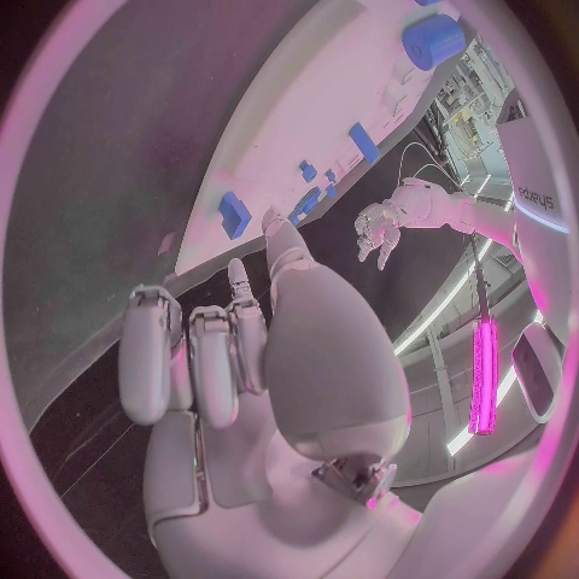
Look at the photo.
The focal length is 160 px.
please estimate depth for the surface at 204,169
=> The depth is 8.4 cm.
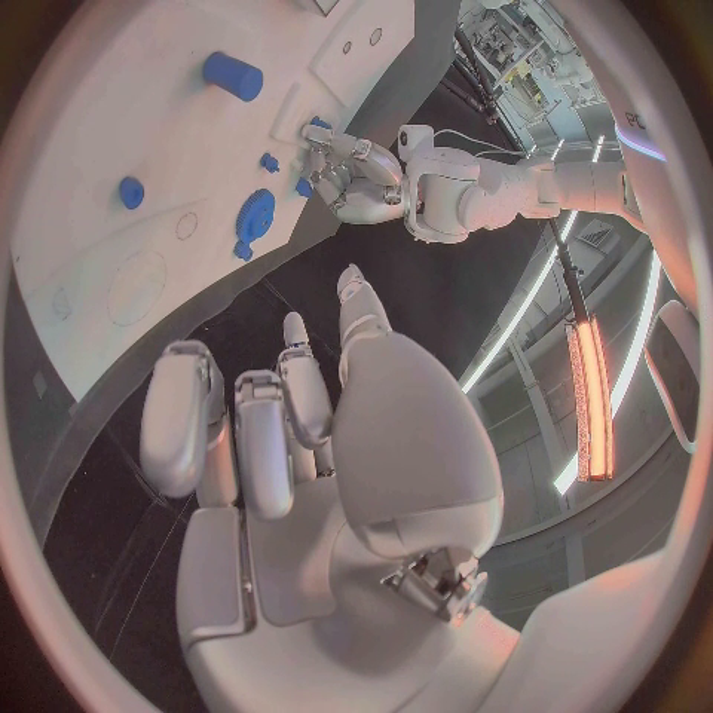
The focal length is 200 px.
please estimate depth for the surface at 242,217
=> The depth is 19.1 cm.
